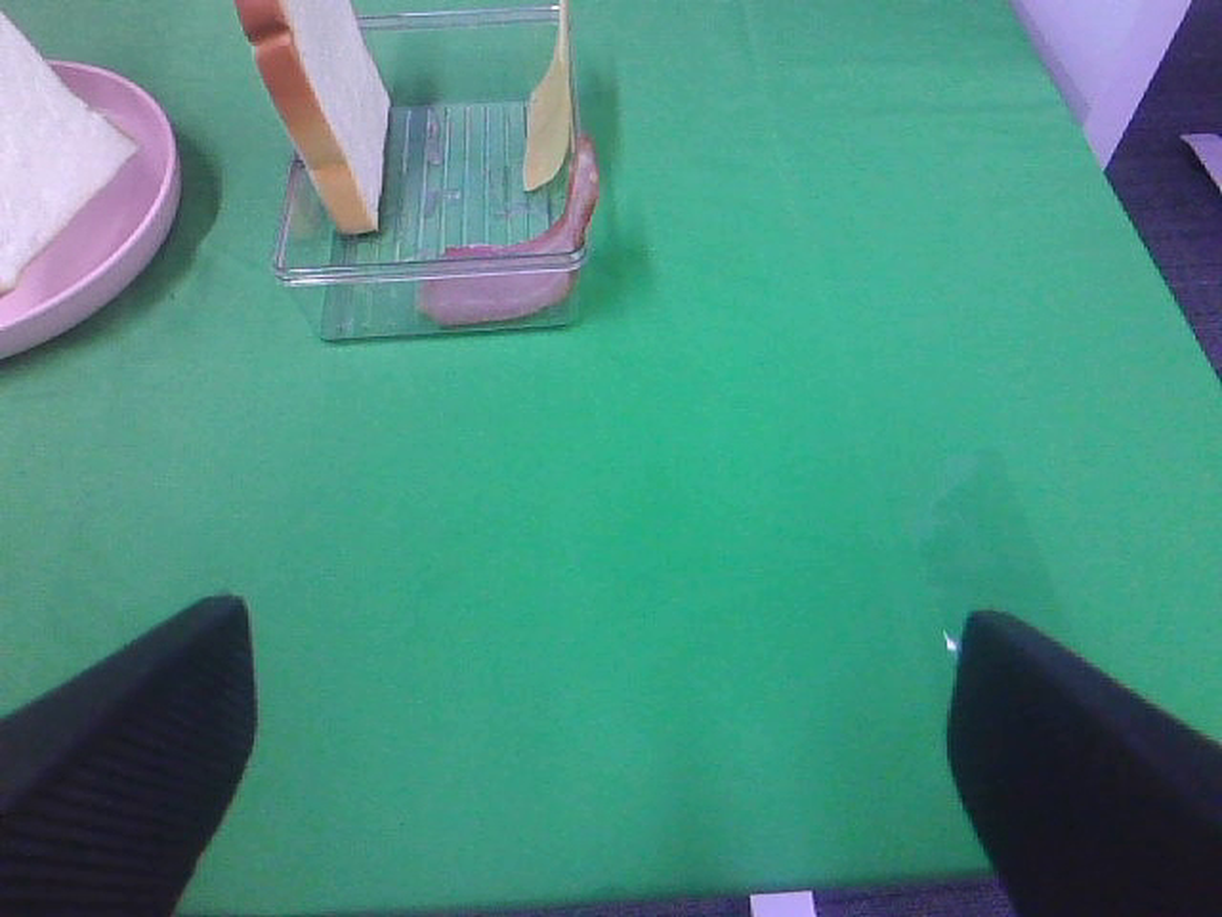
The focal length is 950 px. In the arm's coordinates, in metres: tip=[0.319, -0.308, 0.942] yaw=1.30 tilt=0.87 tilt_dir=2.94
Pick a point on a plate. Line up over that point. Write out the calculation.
Plate: pixel (107, 243)
Where the gripper would land: (642, 846)
Error right in the picture ≈ -0.258 m
Error up in the picture ≈ 0.275 m
Picture right, in the arm's axes = (cos(yaw), sin(yaw)) = (cos(1.30), sin(1.30)) = (0.267, 0.964)
Picture up, in the arm's axes = (-sin(yaw), cos(yaw)) = (-0.964, 0.267)
Move = error right × picture right + error up × picture up = -0.258 × (0.267, 0.964) + 0.275 × (-0.964, 0.267) = (-0.334, -0.175) m
New position = tip + move = (0.319, -0.308) + (-0.334, -0.175) = (-0.015, -0.483) m
Length of the move = √((-0.334)² + (-0.175)²) = 0.377 m
Lined up already (within 0.02 m)? 0.377 ≥ 0.02, so no
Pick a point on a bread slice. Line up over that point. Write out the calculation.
Bread slice: pixel (312, 56)
Where the gripper would land: (642, 846)
Error right in the picture ≈ -0.135 m
Error up in the picture ≈ 0.306 m
Picture right, in the arm's axes = (cos(yaw), sin(yaw)) = (cos(1.30), sin(1.30)) = (0.267, 0.964)
Picture up, in the arm's axes = (-sin(yaw), cos(yaw)) = (-0.964, 0.267)
Move = error right × picture right + error up × picture up = -0.135 × (0.267, 0.964) + 0.306 × (-0.964, 0.267) = (-0.331, -0.048) m
New position = tip + move = (0.319, -0.308) + (-0.331, -0.048) = (-0.012, -0.356) m
Length of the move = √((-0.331)² + (-0.048)²) = 0.334 m
Lined up already (within 0.02 m)? 0.334 ≥ 0.02, so no
